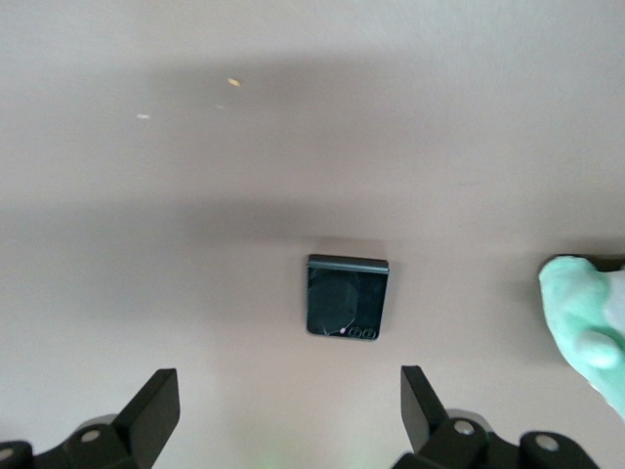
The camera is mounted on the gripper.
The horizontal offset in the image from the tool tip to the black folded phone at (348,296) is 0.042 meters to the right.
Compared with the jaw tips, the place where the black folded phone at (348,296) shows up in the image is higher.
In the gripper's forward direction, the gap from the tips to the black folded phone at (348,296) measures 0.175 meters.
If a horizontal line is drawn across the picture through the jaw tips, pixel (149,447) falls below it.
